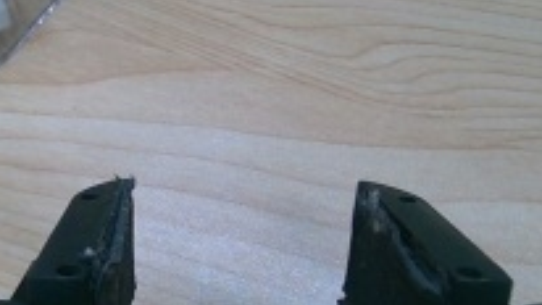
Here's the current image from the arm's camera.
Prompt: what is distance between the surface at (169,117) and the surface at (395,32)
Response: About 73 millimetres.

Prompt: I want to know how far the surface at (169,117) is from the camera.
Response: About 162 millimetres.

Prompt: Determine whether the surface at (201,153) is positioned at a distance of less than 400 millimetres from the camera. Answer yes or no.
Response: Yes.

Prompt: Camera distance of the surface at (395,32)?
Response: About 183 millimetres.

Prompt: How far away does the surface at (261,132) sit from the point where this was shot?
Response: About 160 millimetres.

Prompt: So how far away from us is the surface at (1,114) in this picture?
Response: About 162 millimetres.

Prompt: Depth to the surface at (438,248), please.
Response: About 81 millimetres.

